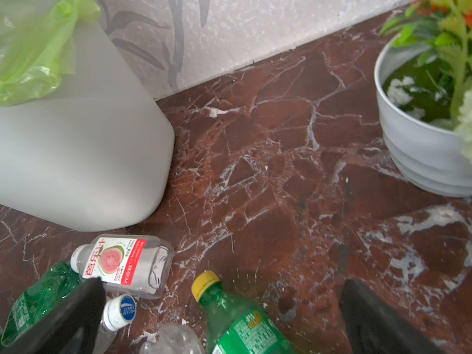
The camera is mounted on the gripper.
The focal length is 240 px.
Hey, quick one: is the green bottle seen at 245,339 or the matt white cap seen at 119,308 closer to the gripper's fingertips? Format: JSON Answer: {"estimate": "green bottle"}
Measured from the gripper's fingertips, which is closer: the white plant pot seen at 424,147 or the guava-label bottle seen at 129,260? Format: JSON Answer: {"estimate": "white plant pot"}
